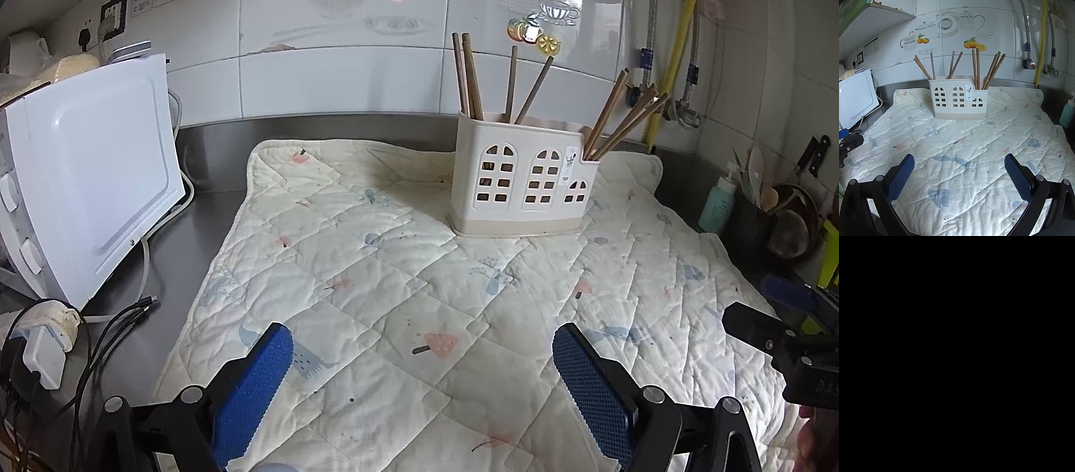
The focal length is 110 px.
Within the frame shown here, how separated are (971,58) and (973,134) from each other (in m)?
0.337

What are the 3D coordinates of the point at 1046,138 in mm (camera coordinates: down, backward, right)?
(59, -265, 283)

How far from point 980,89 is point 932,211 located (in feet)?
1.113

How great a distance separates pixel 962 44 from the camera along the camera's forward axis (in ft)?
1.363

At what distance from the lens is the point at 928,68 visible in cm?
50.1

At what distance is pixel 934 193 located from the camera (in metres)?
0.174

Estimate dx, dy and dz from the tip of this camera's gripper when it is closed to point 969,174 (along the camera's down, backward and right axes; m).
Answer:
(0.073, -0.080, 0.024)

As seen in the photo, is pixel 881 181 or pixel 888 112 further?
pixel 888 112

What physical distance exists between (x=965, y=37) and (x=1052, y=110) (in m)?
0.565

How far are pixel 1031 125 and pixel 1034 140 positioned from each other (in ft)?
0.251

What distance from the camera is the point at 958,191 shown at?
176 millimetres

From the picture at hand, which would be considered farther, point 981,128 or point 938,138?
point 981,128

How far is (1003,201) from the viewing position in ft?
0.477

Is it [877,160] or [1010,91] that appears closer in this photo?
[877,160]

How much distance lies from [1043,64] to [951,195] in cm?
60.9

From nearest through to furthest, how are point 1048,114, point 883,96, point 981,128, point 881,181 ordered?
1. point 881,181
2. point 981,128
3. point 1048,114
4. point 883,96

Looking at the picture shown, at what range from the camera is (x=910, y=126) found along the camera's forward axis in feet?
1.206

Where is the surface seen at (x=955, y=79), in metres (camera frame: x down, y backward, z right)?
(-0.115, -0.321, -0.004)

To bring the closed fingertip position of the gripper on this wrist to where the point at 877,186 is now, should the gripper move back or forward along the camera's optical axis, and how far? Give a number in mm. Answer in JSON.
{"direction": "back", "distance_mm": 76}

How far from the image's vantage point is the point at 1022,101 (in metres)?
0.459

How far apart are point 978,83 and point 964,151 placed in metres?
0.201

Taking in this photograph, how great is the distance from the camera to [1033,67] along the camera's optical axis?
339mm

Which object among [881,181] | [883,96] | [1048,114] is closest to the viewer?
[881,181]

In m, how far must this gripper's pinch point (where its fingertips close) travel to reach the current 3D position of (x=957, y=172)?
0.112

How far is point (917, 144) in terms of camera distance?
292 mm

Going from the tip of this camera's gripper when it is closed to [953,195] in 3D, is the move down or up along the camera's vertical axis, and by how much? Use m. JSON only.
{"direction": "down", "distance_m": 0.099}

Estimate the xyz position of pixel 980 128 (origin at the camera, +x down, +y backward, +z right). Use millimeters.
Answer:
(34, -338, 72)
